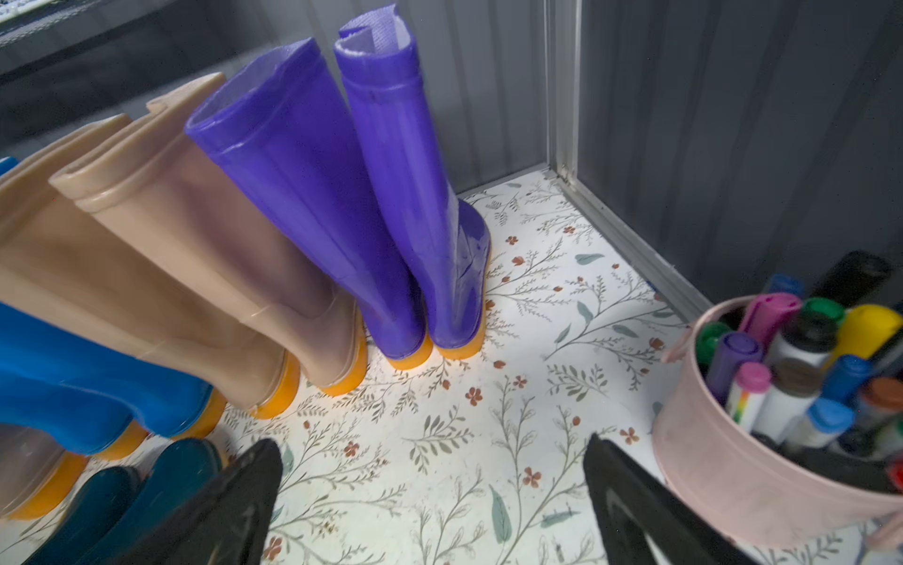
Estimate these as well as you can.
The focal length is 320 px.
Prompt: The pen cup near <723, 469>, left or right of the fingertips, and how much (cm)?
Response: right: 15.3 centimetres

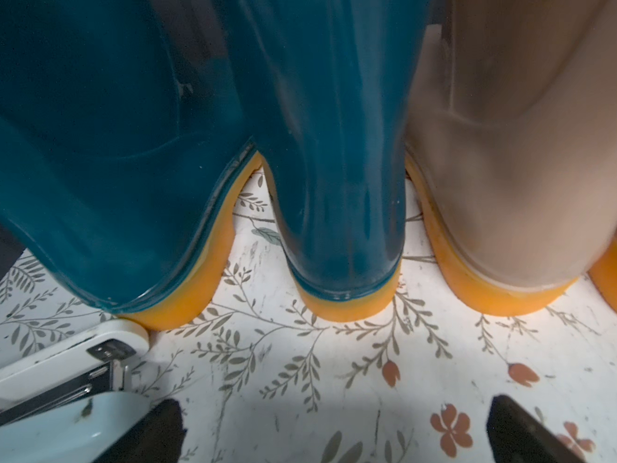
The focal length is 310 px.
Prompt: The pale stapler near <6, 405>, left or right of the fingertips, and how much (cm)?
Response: left: 14.1 centimetres

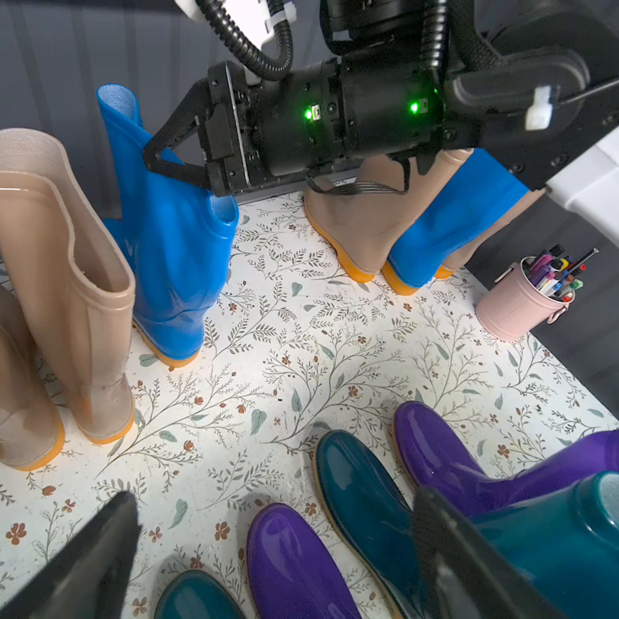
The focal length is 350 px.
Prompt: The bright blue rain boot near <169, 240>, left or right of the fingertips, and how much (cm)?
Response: left: 8.9 centimetres

